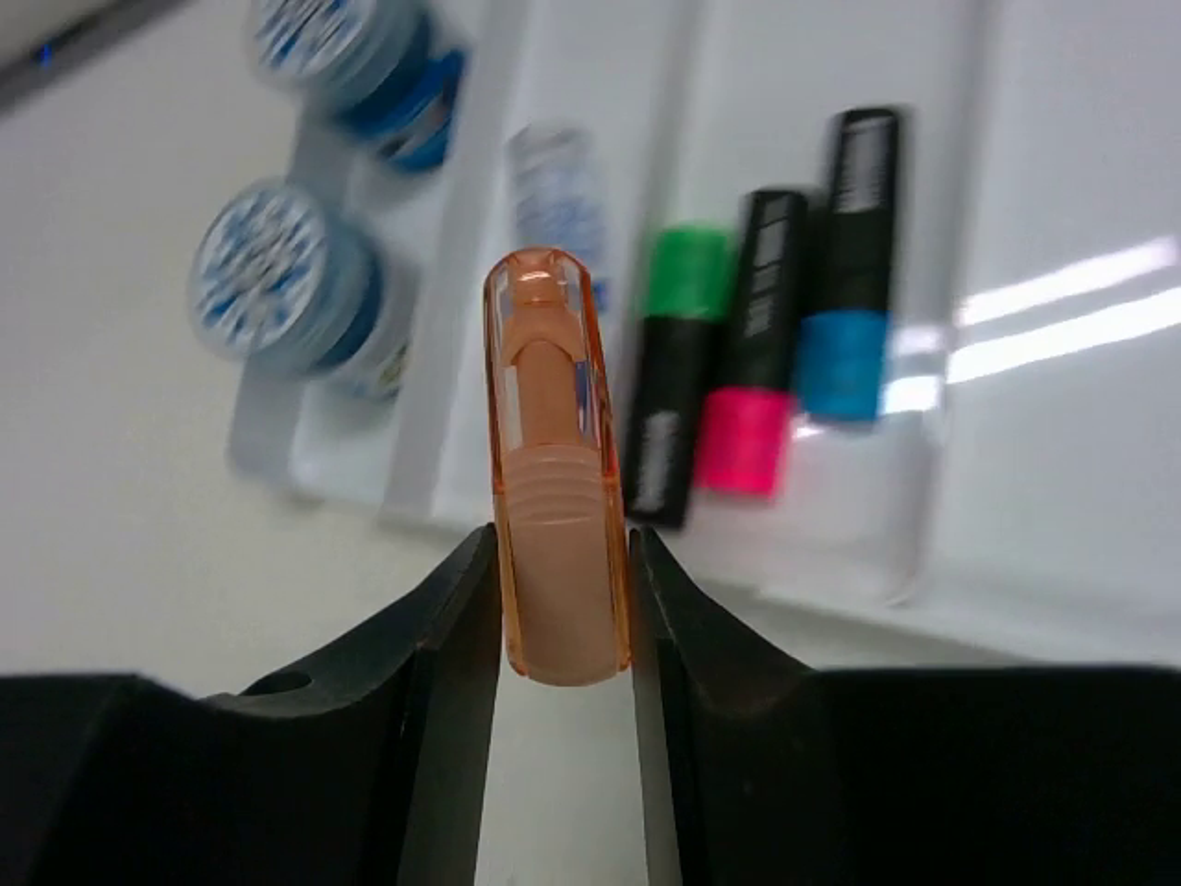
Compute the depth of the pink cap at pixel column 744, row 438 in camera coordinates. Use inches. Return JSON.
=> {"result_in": 9}
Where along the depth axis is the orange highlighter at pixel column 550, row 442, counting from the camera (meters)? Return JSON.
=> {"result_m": 0.14}
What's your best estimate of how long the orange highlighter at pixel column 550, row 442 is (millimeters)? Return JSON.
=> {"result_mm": 84}
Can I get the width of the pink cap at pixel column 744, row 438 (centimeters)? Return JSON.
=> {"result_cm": 3}
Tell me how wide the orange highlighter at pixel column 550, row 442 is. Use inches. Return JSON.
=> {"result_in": 1}
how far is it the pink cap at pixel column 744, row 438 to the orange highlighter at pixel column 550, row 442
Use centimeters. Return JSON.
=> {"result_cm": 11}
